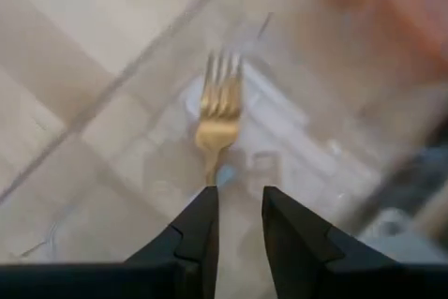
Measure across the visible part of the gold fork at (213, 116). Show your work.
Actual size ≈ 2.7 cm
Endpoints: (200, 114), (239, 121)
Size in the image = sqrt((239 - 200)^2 + (121 - 114)^2) = 40 px
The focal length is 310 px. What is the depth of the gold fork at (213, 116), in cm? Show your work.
Distance = focal length * actual size / size in the image = 310 * 2.7 / 40 = 20.9 cm
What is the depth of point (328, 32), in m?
0.212
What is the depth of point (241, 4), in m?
0.210
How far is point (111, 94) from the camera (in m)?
0.211
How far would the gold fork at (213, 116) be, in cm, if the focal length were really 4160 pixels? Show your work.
Distance = focal length * actual size / size in the image = 4160 * 2.7 / 40 = 280.8 cm
